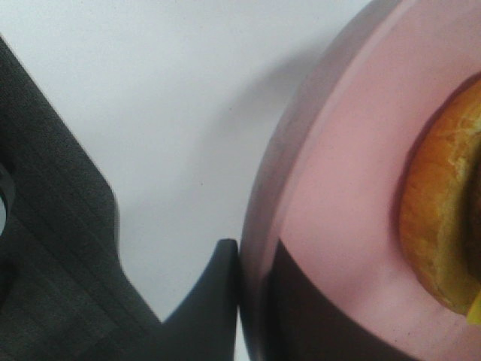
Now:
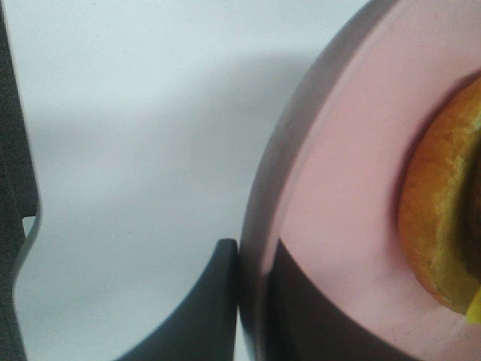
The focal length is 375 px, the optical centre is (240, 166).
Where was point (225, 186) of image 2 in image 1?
[274, 113]
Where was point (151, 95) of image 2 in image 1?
[159, 46]
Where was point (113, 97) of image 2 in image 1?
[125, 63]
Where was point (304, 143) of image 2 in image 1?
moved
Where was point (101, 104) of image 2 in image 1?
[116, 74]
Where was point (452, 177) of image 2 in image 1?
moved
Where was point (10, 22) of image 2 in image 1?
out of view
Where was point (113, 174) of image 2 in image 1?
[157, 140]
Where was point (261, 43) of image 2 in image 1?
out of view
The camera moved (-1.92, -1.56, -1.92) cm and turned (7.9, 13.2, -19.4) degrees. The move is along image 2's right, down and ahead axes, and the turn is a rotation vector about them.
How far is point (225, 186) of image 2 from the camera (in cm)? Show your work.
In image 1: (274, 113)
Lens distortion: small
Corrected for the turn = (274, 113) rotated by (-7.9, -13.2, 19.4) degrees = (196, 164)
Shift in x = 196 - 225 = -29 px
Pixels from centre = 196 - 240 = -44 px
Depth = (focal length · move right - pixels from centre · move ahead) / shift = (375 · (-1.92) - (-44) · (-1.92)) / (-29) = (-720 - 84.48) / (-29) = -804.48 / (-29) = 27.7 cm
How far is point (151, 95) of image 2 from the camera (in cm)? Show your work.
In image 1: (159, 46)
Lens distortion: small
Corrected for the turn = (159, 46) rotated by (-7.9, -13.2, 19.4) degrees = (108, 59)
Shift in x = 108 - 151 = -43 px
Pixels from centre = 108 - 240 = -132 px
Depth = (focal length · move right - pixels from centre · move ahead) / shift = (375 · (-1.92) - (-132) · (-1.92)) / (-43) = (-720 - 253.44) / (-43) = -973.44 / (-43) = 22.6 cm
